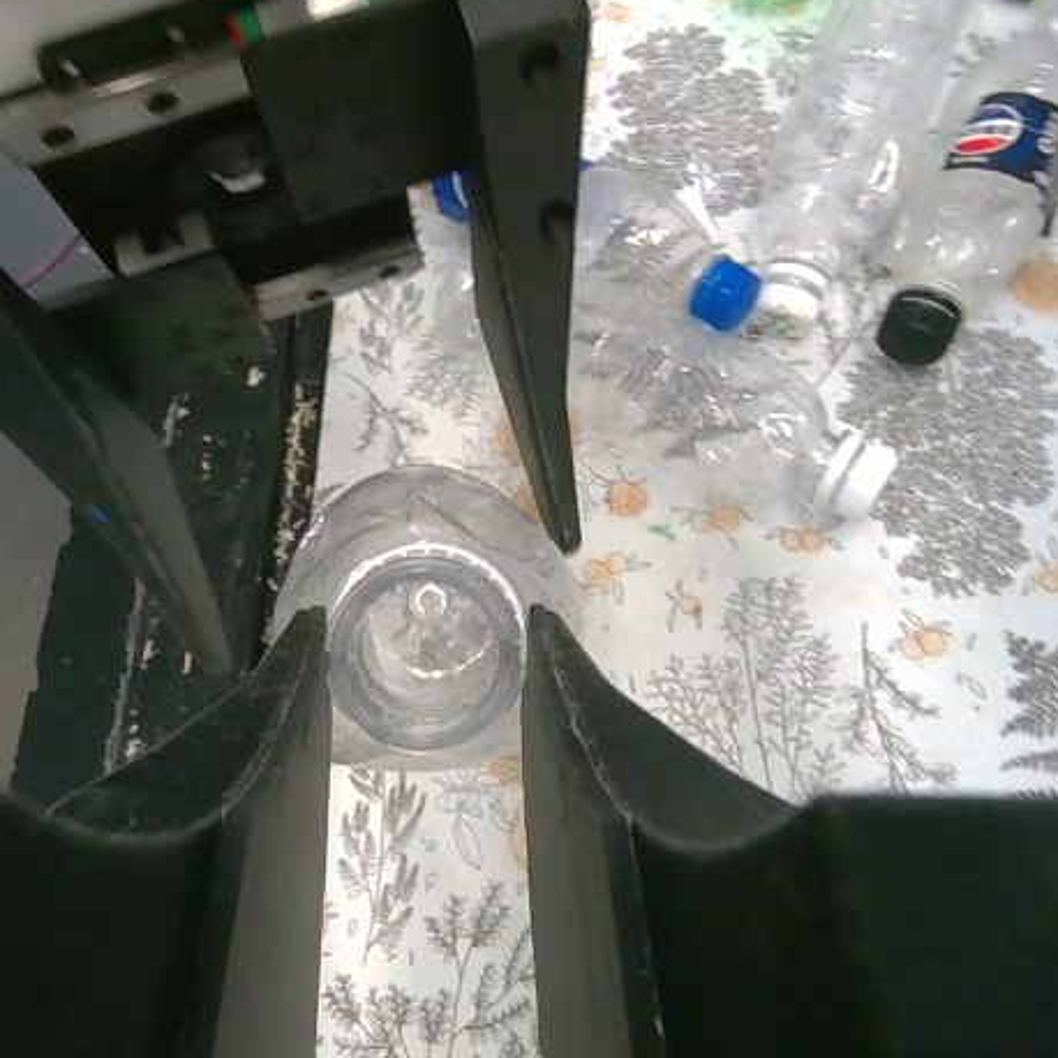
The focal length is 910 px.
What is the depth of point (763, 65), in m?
0.508
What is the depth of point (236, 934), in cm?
6.3
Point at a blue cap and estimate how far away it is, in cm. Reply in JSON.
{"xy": [724, 301], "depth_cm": 39.9}
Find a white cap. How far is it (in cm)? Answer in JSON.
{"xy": [862, 467], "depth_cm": 34.4}
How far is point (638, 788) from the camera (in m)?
0.077
